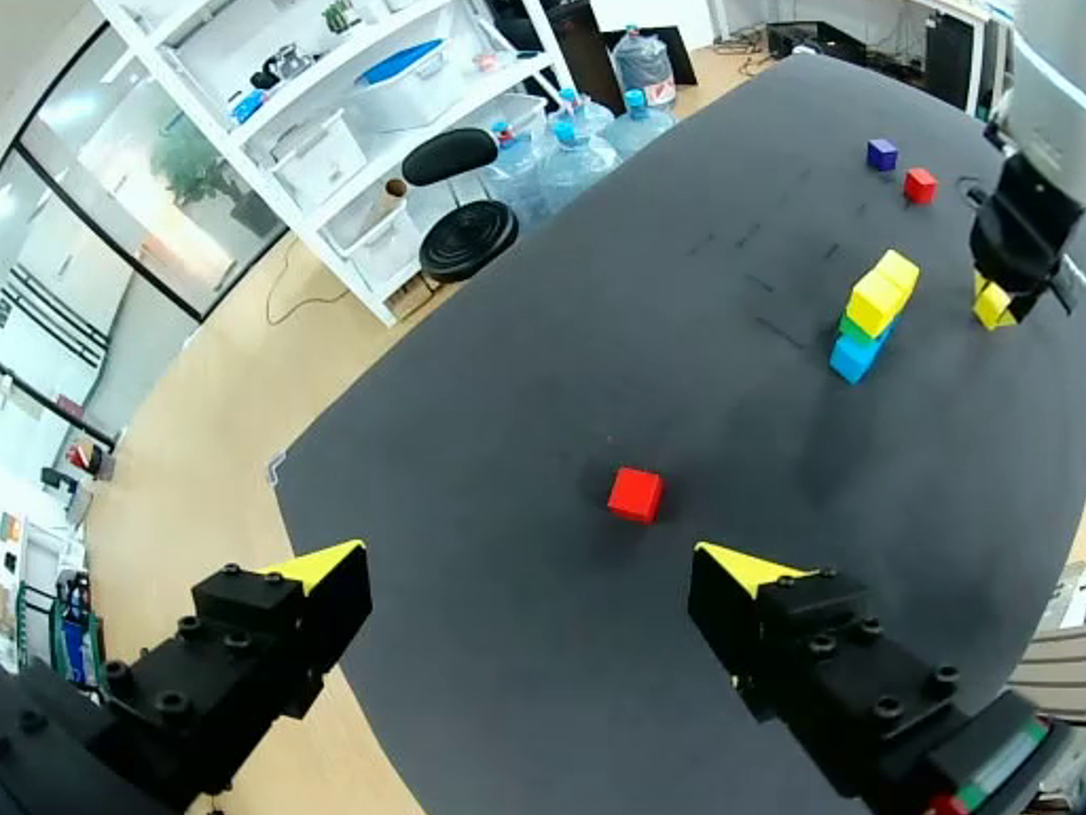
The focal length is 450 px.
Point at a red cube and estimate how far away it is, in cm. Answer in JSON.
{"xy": [636, 494], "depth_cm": 30.0}
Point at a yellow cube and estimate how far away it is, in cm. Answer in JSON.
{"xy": [875, 301], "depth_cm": 23.2}
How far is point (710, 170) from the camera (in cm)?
47.3
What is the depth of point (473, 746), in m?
0.27
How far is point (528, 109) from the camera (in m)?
1.51
